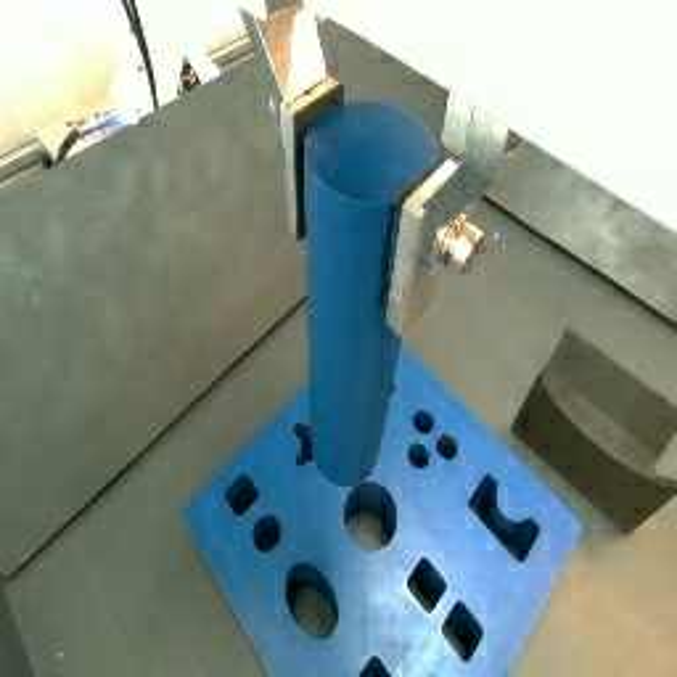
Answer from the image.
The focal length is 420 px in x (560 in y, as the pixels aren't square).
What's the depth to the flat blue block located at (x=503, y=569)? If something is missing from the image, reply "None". 308 mm
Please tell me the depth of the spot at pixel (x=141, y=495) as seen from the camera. 387 mm
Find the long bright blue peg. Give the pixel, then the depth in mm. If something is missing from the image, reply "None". (x=358, y=292), 135 mm
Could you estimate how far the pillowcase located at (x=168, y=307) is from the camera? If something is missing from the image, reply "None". None
